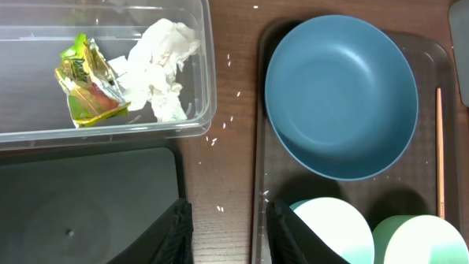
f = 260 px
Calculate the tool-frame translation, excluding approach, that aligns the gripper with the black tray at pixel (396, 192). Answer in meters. 0.24 m to the right, 0.17 m down.
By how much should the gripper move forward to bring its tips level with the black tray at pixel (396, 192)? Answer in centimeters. About 21 cm.
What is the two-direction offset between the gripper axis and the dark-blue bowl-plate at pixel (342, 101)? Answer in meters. 0.16 m to the right, 0.06 m down.
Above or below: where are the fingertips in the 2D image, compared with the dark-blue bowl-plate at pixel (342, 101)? Below.
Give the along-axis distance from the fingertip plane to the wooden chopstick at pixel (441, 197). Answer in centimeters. About 21 cm.
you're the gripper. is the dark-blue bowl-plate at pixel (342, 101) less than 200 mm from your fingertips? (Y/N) N.
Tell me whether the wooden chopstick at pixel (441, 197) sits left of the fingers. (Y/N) N.
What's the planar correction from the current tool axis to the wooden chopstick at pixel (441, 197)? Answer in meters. 0.30 m to the right, 0.18 m down.
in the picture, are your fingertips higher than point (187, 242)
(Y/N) Y.
